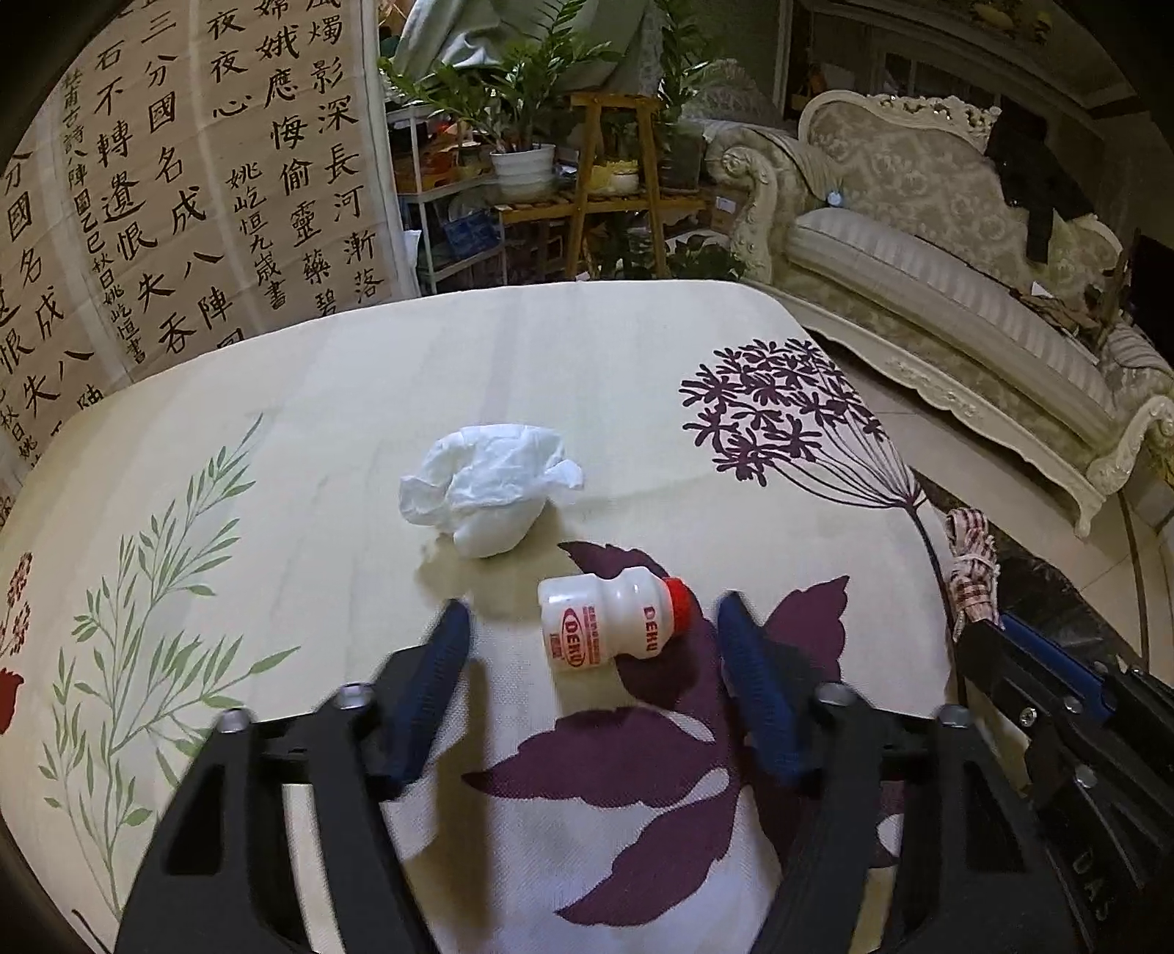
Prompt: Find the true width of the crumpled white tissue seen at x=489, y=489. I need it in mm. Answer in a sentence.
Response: For the crumpled white tissue seen at x=489, y=489, the width is 47 millimeters.

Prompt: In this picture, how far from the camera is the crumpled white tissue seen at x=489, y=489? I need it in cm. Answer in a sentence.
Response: From where the picture was taken, the crumpled white tissue seen at x=489, y=489 is about 12.6 centimeters away.

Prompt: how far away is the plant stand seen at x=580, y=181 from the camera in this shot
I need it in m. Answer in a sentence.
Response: The plant stand seen at x=580, y=181 appears at a camera distance of 0.840 meters.

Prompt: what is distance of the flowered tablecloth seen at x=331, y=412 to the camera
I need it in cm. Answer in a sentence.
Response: The flowered tablecloth seen at x=331, y=412 lies at roughly 19.7 centimeters from the camera.

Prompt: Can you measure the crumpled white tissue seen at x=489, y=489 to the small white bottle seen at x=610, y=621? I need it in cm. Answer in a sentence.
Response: From the crumpled white tissue seen at x=489, y=489 to the small white bottle seen at x=610, y=621 it is 5.0 centimeters.

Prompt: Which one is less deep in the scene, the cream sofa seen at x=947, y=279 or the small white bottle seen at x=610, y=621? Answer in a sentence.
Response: In the comparison between the cream sofa seen at x=947, y=279 and the small white bottle seen at x=610, y=621, the closer to the camera is the small white bottle.

